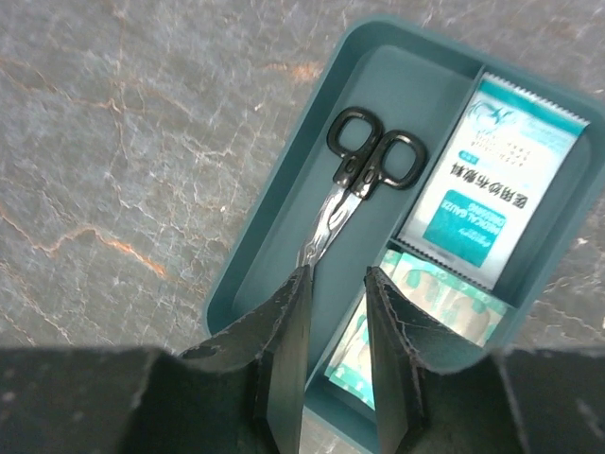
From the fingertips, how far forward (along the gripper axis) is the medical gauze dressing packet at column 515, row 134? Approx. 9.5 centimetres.
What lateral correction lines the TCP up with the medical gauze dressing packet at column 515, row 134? 9.4 centimetres right, approximately.
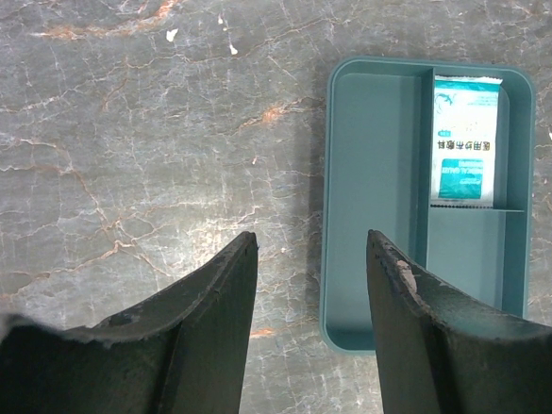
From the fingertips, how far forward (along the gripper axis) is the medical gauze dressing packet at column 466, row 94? Approx. 17.5 centimetres.
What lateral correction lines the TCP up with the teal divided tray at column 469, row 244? 12.6 centimetres right, approximately.
